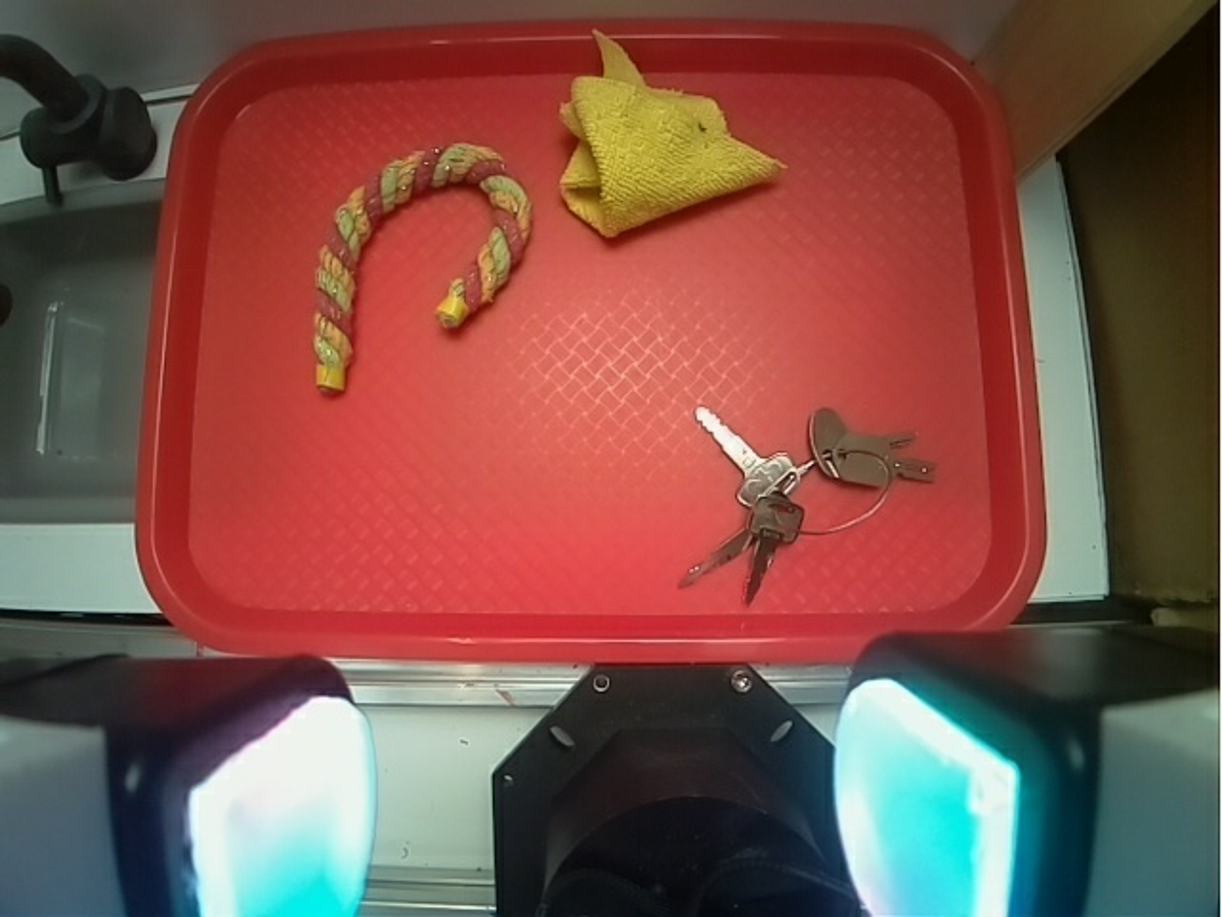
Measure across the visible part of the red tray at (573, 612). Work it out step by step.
True size ≈ 40.8 cm
Opposite edges: (149, 342), (1030, 342)
Size in pixels = 1030 - 149 = 881 px
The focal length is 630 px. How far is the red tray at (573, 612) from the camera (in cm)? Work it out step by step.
Depth = focal length · true size / size in pixels = 630 · 40.8 / 881 = 29.2 cm
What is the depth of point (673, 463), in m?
0.288
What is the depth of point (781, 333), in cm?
29.2
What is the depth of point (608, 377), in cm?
29.2
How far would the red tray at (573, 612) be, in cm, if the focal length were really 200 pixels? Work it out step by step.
Depth = focal length · true size / size in pixels = 200 · 40.8 / 881 = 9.3 cm
